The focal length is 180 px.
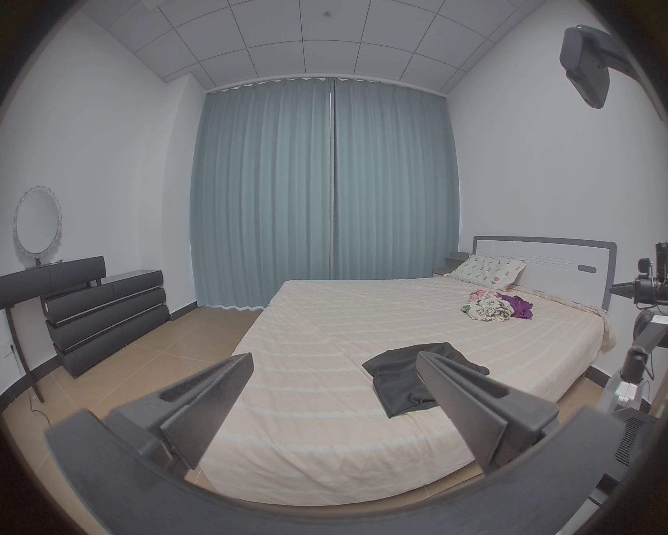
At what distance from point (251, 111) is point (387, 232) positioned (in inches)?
86.57

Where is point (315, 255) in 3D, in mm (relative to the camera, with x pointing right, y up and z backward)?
(-194, 136, -1941)

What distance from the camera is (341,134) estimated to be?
5.803 ft

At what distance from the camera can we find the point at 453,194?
193.1cm

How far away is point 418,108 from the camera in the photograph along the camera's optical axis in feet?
5.706

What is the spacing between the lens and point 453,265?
1989 millimetres

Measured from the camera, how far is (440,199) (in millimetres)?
1941

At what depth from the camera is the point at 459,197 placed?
1924mm

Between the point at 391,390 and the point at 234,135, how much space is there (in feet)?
8.533

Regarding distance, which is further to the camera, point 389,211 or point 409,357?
point 389,211

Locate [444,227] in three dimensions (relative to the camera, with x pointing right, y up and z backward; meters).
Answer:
(1.378, 0.498, -2.003)

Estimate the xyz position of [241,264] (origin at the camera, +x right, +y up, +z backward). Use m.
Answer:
(-1.047, 0.041, -1.923)

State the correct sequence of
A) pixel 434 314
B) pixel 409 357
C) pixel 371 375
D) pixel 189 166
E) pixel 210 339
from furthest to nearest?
pixel 189 166 → pixel 210 339 → pixel 434 314 → pixel 409 357 → pixel 371 375

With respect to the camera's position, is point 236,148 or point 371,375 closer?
point 371,375

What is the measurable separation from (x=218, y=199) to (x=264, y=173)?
0.612 metres

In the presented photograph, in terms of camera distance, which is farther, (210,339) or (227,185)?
(227,185)

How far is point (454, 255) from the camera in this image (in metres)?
1.997

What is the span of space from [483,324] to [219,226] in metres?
2.424

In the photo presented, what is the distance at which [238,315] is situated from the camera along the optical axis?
6.000 ft

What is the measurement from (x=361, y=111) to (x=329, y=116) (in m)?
0.392

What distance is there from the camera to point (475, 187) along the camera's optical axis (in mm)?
1626

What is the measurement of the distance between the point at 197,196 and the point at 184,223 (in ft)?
1.161

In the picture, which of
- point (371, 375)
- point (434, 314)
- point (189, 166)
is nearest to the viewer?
point (371, 375)
